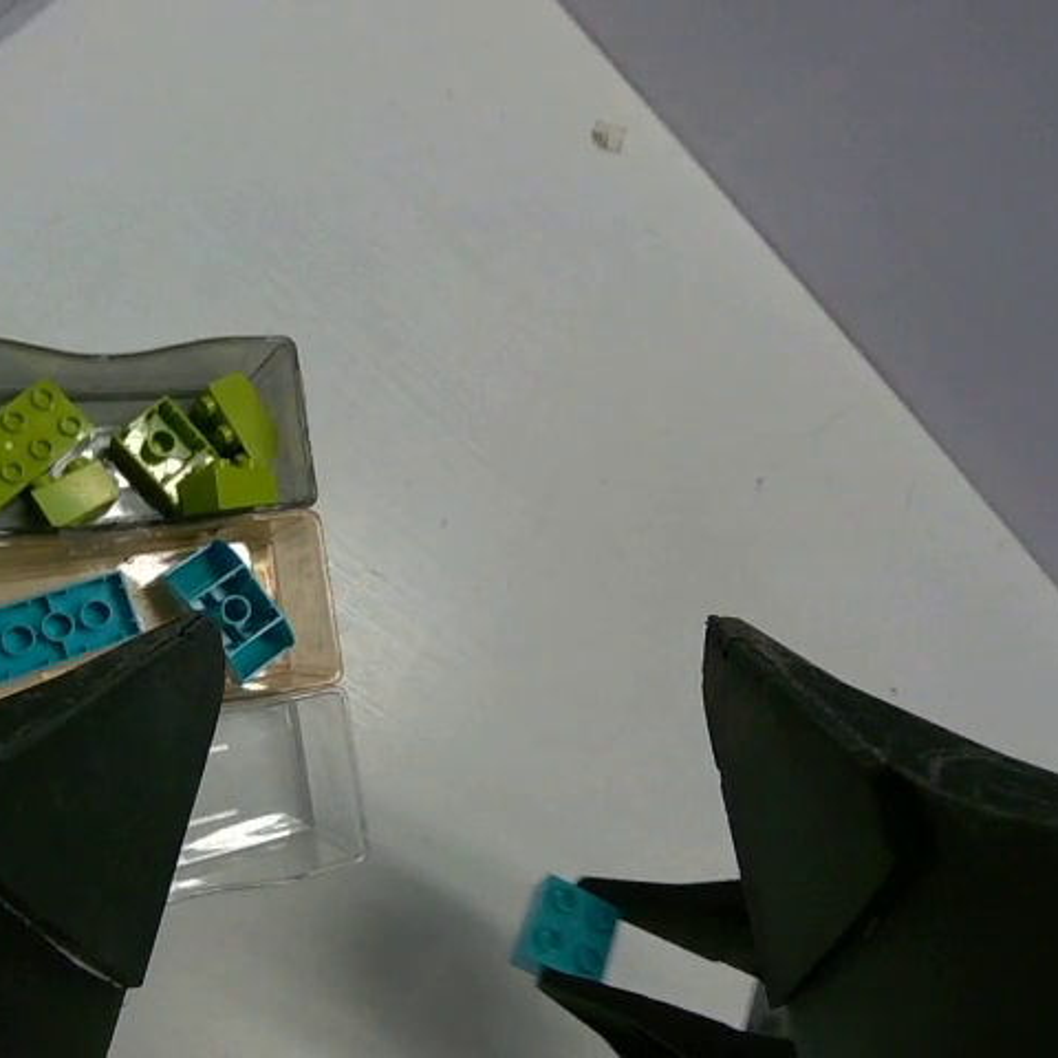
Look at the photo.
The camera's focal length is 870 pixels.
<question>With the lime green brick located at (1, 457) as the goal, is the required motion of the cyan block located at (567, 926) to the left or to the right in the image?</question>
<answer>left</answer>
<question>On the screen, which way vertically is the cyan block located at (567, 926) from the lime green brick located at (1, 457)? Up or down?</question>
<answer>down</answer>
<question>Quick check: is the cyan block located at (567, 926) narrow enough for fingers that open to 0.07 m?</question>
<answer>yes</answer>
